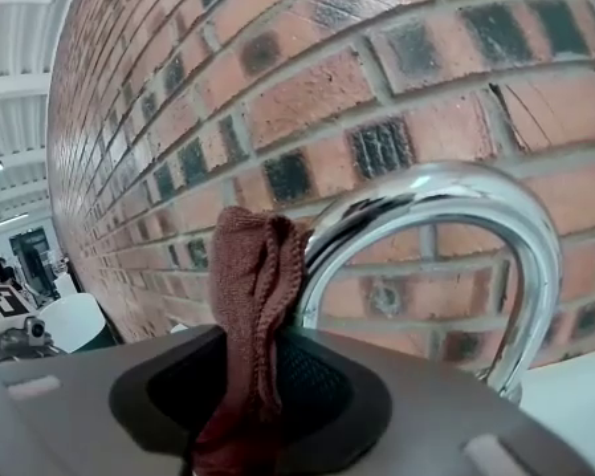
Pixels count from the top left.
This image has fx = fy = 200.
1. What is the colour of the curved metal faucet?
Shiny silver
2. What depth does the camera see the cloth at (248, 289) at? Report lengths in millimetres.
92
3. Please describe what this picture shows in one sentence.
A gripper-mounted camera views a folded brown cloth in front of a curved chrome faucet and a brick wall, with part of a bright room visible at the left.
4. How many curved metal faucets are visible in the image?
One
